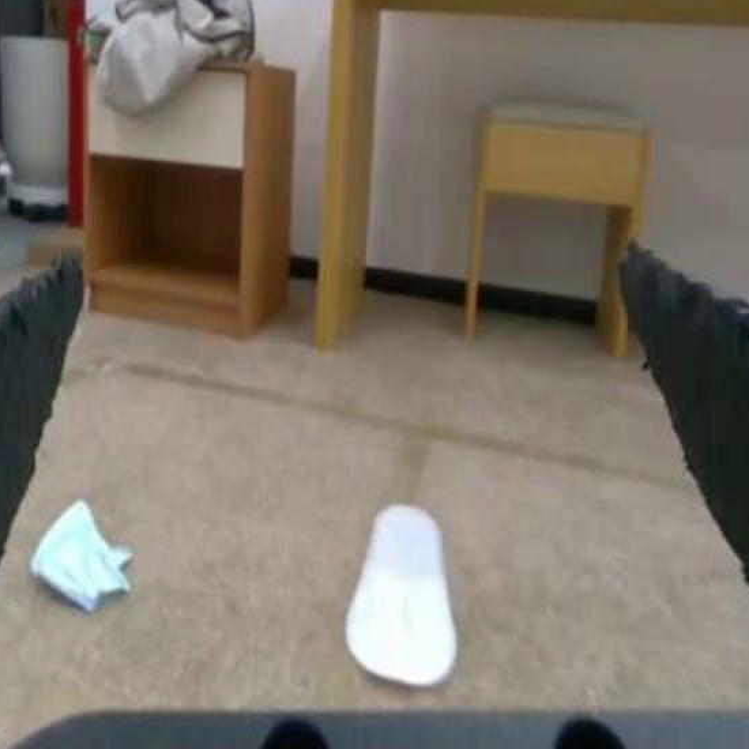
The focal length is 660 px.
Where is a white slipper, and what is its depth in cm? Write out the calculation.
Pixel: (398, 618)
Edge pixels: (354, 595), (447, 595)
Span in pixels = 447 - 354 = 93 px
Real span: about 9.9 cm
Distance from the camera = focal length * real span / span in pixels = 660 * 9.9 / 93 = 70.3 cm
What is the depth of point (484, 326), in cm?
158.2
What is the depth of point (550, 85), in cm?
162.1
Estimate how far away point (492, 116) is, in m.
1.413
